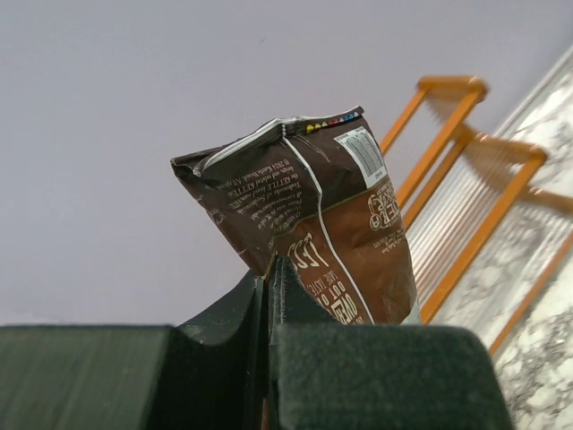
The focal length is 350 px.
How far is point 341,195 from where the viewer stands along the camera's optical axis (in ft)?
0.589

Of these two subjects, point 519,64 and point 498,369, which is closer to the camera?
point 498,369

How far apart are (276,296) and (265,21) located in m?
0.506

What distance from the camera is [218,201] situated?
13.2 centimetres

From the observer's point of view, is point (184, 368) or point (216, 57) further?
point (216, 57)

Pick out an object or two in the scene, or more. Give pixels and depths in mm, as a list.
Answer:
- glossy brown bag (336,228): 178 mm

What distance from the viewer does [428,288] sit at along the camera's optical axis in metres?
0.528

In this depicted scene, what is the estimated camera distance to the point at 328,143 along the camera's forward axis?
18.0cm

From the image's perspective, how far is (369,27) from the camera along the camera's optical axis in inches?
21.64

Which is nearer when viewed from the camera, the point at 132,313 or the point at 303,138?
the point at 303,138

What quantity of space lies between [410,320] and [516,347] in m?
0.456

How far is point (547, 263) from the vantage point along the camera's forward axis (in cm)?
55.7

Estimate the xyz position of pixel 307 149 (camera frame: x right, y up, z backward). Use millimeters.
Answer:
(9, 34, -170)

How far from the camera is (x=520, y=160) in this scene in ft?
1.691

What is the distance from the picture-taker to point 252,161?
14.5cm

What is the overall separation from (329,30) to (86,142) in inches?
15.48

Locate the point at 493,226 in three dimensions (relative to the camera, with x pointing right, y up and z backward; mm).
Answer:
(283, -9, -483)

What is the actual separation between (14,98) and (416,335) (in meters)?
0.576
